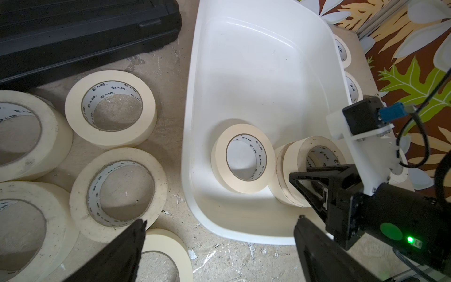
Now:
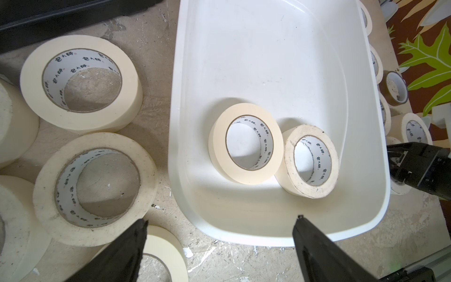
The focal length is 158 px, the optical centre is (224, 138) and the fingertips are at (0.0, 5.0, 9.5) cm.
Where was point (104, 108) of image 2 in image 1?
[128, 127]
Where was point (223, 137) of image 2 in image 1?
[224, 152]
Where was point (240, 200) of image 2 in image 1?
[239, 208]
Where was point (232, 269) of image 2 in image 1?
[231, 272]
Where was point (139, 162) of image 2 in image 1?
[154, 172]
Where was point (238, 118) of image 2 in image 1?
[237, 136]
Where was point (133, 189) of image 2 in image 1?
[147, 196]
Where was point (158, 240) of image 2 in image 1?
[169, 240]
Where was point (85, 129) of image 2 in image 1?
[112, 145]
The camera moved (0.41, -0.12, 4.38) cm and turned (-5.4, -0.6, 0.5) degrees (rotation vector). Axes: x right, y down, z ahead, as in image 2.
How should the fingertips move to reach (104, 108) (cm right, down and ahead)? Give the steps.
Same point in image 1: (128, 127)
Lens distortion: small
With the camera's turn undone = (128, 127) rotated by (5.4, 0.6, -0.5) degrees = (129, 113)
Shift in x = 129 − 104 = 25 px
Pixels from centre = 129 − 224 = -95 px
Depth = (focal length × move right − pixels from centre × move ahead) ÷ shift = (158 × 0.41 − (-95) × 4.38) ÷ 25 = (64.78 − (-416.1)) ÷ 25 = 480.88 ÷ 25 = 19.2 cm
Right of the camera ≈ -14.6 cm
Down from the camera ≈ -3.4 cm
Offset = (right, down, depth) − fingertips = (-14.6, -3.4, 19.2) − (0.0, 5.0, 9.5) = (-14.6, -8.4, 9.7) cm
Between the fingers? no
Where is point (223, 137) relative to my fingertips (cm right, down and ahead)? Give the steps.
Same point in image 1: (224, 152)
Lens distortion: small
With the camera's turn undone = (224, 152) rotated by (5.4, 0.6, -0.5) degrees = (226, 137)
Shift in x = 226 − 223 = 3 px, too small to triangulate
Estimated depth ≈ 22.7 cm
Right of the camera ≈ 0.0 cm
Down from the camera ≈ -0.2 cm
Offset = (right, down, depth) − fingertips = (0.0, -0.2, 22.7) − (0.0, 5.0, 9.5) = (0.0, -5.2, 13.2) cm
Between the fingers? no
